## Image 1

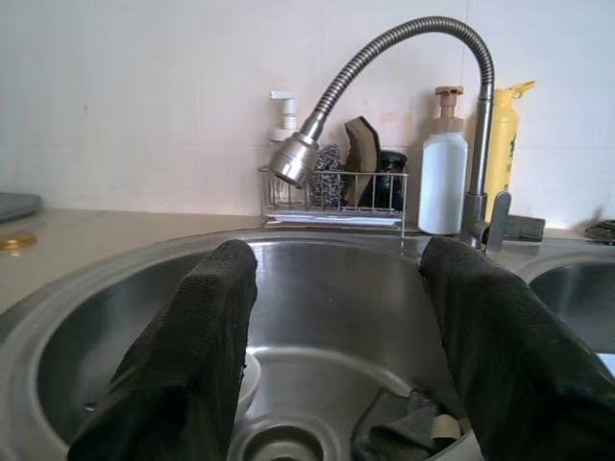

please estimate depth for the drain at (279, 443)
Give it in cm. approx. 43.1cm
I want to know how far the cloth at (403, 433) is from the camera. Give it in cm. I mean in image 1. approx. 37.0cm
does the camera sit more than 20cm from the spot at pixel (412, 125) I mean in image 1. yes
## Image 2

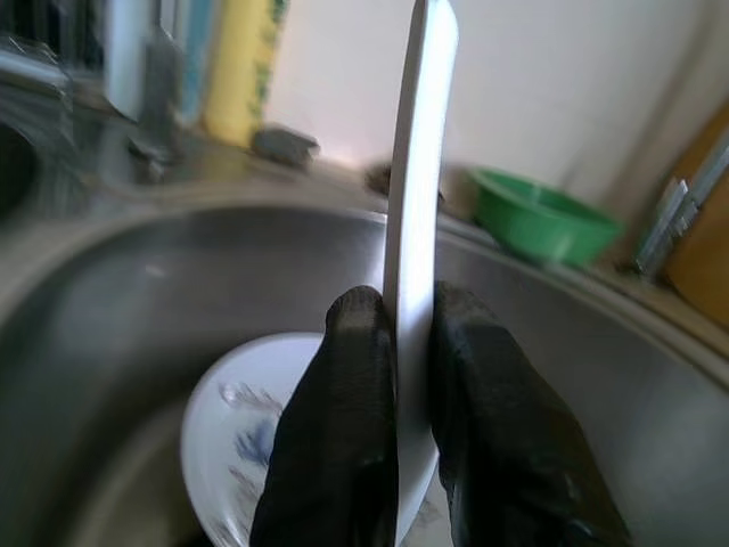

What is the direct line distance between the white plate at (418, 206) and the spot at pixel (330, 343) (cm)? approx. 3.1cm
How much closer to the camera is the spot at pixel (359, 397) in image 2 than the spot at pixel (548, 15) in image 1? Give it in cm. 42.8cm
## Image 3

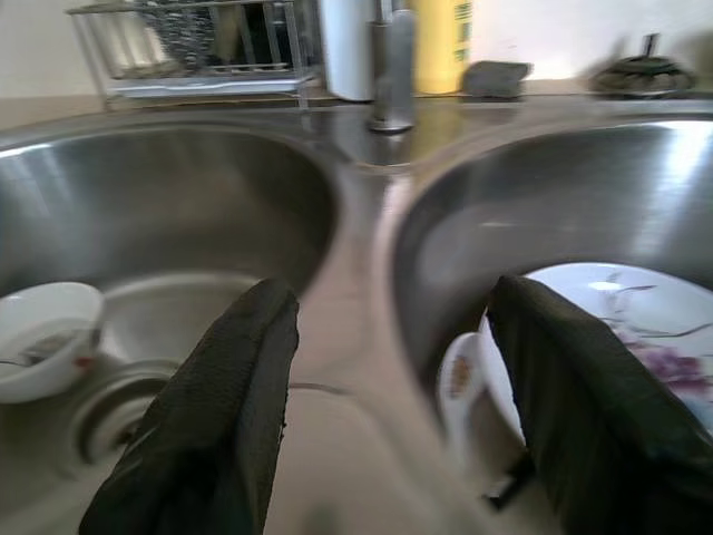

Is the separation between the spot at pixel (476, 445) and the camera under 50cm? yes
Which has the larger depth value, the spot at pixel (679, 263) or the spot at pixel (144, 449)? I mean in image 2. the spot at pixel (679, 263)
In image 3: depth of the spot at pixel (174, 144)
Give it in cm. approx. 39.6cm
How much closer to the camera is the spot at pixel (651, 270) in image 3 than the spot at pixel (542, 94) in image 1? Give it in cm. 15.0cm
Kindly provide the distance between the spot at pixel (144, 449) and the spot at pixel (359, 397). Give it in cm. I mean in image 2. approx. 27.8cm
